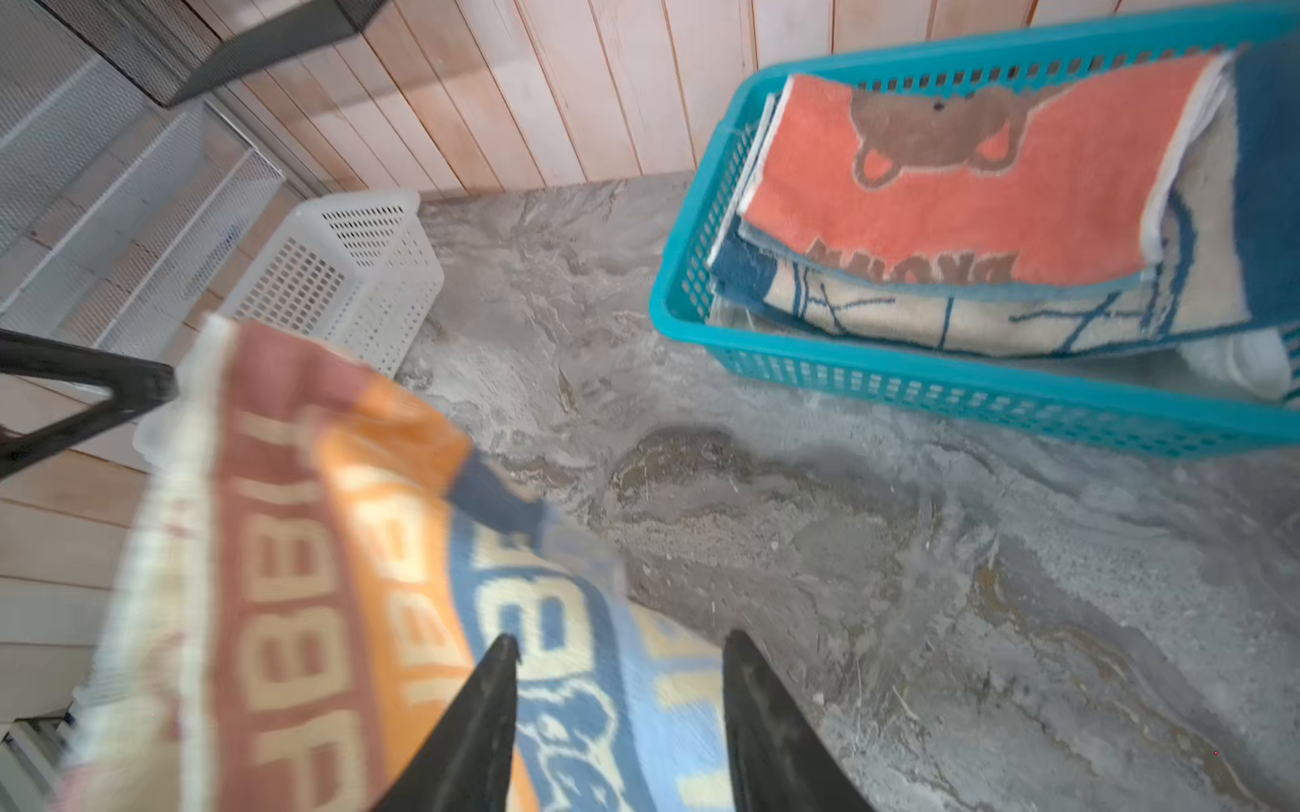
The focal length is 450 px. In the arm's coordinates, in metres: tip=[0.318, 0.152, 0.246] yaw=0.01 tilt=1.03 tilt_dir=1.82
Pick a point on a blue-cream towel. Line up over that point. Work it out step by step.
Blue-cream towel: at (915, 309)
Where the gripper would land: (756, 667)
Gap right in the picture ≈ 0.145 m
Gap up in the picture ≈ 0.205 m
Picture right, in the arm's axes = (cos(yaw), sin(yaw)) = (cos(0.01), sin(0.01)) = (1.000, 0.010)
Picture up, in the arm's axes = (-sin(yaw), cos(yaw)) = (-0.010, 1.000)
Move = gap right × picture right + gap up × picture up = 0.145 × (1.000, 0.010) + 0.205 × (-0.010, 1.000) = (0.143, 0.206) m
Target = tip + move = (0.318, 0.152) + (0.143, 0.206) = (0.461, 0.358) m
Distance to move = √(0.143² + 0.206²) = 0.251 m
Already lined up (within 0.02 m)? 0.251 ≥ 0.02, so no
